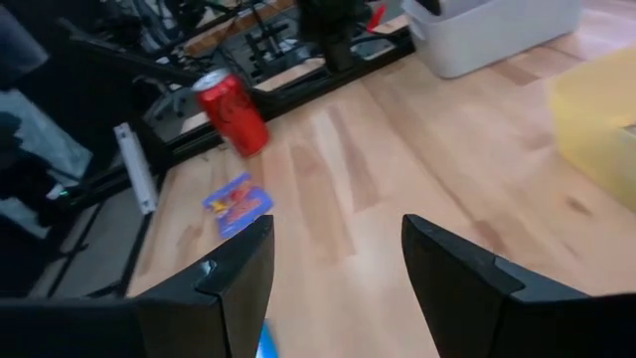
> From the tips of the fingers, how far forward along the approach axis is the red soda can?
(a) 19.0 cm (b) 35.0 cm (c) 5.6 cm (d) 10.3 cm
b
> How far must the end effector move forward until its tips are level with the purple packet?
(a) 27.9 cm (b) 47.4 cm
a
> Left of the end effector or right of it, where's the purple packet?
(a) left (b) right
a
